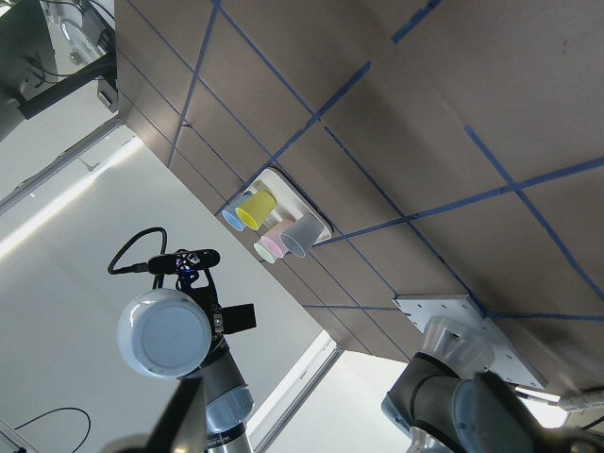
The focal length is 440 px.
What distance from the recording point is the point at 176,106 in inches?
43.75

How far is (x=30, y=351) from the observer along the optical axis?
2.21 meters

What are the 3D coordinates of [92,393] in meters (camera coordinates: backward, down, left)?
(-2.272, 0.864, 1.095)

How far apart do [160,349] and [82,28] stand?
1.13 metres

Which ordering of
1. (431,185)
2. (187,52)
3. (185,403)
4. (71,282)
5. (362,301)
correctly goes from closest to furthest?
(185,403) → (431,185) → (187,52) → (362,301) → (71,282)

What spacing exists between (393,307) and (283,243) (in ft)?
1.04

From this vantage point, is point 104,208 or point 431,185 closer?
point 431,185

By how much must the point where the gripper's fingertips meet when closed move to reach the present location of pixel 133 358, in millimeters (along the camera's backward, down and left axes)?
(-296, 79, 189)

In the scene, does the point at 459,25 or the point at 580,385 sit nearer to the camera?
the point at 459,25

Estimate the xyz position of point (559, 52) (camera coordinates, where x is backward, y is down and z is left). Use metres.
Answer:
(-0.406, -0.162, -0.237)

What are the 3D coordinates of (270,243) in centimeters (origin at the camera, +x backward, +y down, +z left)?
(-110.6, 4.1, 8.5)

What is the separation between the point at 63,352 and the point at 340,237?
1.92 meters

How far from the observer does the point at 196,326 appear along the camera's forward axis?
19.03 inches

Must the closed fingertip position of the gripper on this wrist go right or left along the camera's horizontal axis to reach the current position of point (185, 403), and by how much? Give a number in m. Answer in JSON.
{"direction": "left", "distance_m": 0.046}

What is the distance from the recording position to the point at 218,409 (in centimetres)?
61.5

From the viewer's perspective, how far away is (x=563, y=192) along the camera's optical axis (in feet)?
1.68

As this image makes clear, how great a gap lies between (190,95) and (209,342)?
0.70 meters

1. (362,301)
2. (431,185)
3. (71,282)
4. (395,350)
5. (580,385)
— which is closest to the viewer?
(431,185)

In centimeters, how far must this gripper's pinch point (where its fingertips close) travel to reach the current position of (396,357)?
125.5

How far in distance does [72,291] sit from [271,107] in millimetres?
1972

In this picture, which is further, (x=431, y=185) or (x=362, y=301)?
(x=362, y=301)

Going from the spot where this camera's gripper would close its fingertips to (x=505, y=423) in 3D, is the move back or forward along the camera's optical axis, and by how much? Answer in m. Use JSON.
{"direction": "back", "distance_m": 0.039}

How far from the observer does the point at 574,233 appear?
545mm

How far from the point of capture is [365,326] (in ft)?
4.38

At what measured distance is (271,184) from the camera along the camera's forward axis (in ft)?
3.45

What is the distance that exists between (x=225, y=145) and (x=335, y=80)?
501mm

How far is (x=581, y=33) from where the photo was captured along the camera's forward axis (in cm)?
38.1
